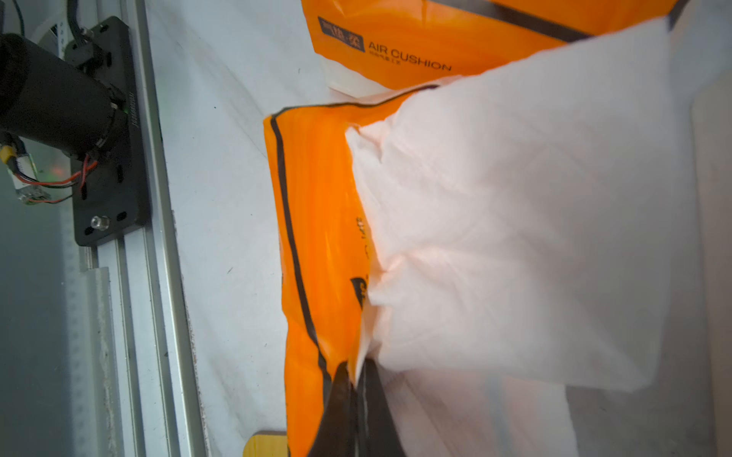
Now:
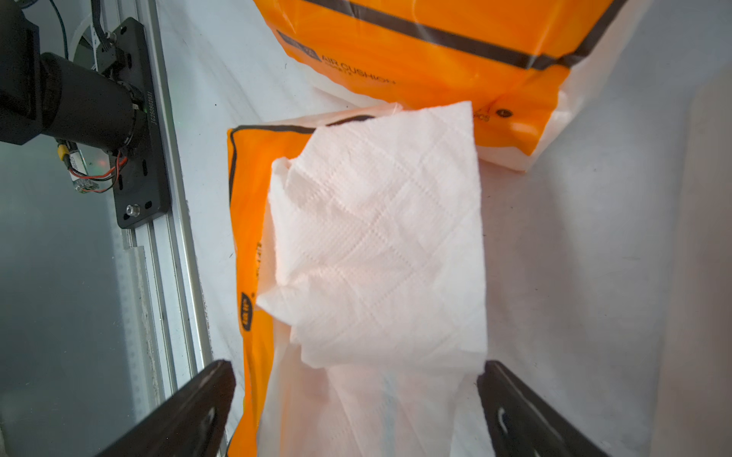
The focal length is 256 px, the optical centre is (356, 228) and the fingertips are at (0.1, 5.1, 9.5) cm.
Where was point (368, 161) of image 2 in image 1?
[489, 122]
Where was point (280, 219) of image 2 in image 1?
[375, 197]
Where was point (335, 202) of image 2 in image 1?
[441, 179]
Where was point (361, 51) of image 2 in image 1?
[423, 34]
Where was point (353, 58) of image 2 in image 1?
[410, 42]
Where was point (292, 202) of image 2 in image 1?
[392, 179]
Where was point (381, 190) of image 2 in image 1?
[508, 159]
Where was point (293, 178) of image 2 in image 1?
[390, 151]
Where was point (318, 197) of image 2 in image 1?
[420, 173]
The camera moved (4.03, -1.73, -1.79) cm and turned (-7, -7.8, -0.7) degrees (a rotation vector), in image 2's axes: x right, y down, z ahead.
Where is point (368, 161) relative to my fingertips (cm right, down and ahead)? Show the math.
Match in image 1: (489, 122)
Lens distortion: small
With the camera's turn undone = (489, 122) rotated by (7, 7.8, 0.7) degrees = (550, 73)
Disparity in x = 550 - 368 = 182 px
Pixels from centre = 550 - 356 = 194 px
Depth = (focal length × move right - pixels from centre × move ahead) / disparity = (256 × 4.03 - 194 × (-1.79)) / 182 = (1031.68 - (-347.26)) / 182 = 1378.94 / 182 = 7.6 cm
Right of the camera = (x - centre x) × depth / focal length = (368 - 356) × 7.6 / 256 = 0.4 cm
Down from the camera = (y - centre y) × depth / focal length = (161 - 228) × 7.6 / 256 = -2.0 cm
From the fingertips = (right, down, depth) - fingertips = (0.4, -2.0, 7.6) - (0.1, 5.1, 9.5) = (0.3, -7.1, -1.9) cm
Between the fingers? no
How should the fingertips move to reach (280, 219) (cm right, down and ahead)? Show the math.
Match in image 1: (375, 197)
Lens distortion: small
With the camera's turn undone = (375, 197) rotated by (7, 7.8, 0.7) degrees = (412, 164)
Disparity in x = 412 - 280 = 132 px
Pixels from centre = 412 - 356 = 56 px
Depth = (focal length × move right - pixels from centre × move ahead) / disparity = (256 × 4.03 - 56 × (-1.79)) / 132 = (1031.68 - (-100.24)) / 132 = 1131.92 / 132 = 8.6 cm
Right of the camera = (x - centre x) × depth / focal length = (280 - 356) × 8.6 / 256 = -2.6 cm
Down from the camera = (y - centre y) × depth / focal length = (219 - 228) × 8.6 / 256 = -0.3 cm
From the fingertips = (right, down, depth) - fingertips = (-2.6, -0.3, 8.6) - (0.1, 5.1, 9.5) = (-2.7, -5.4, -0.9) cm
Between the fingers? no
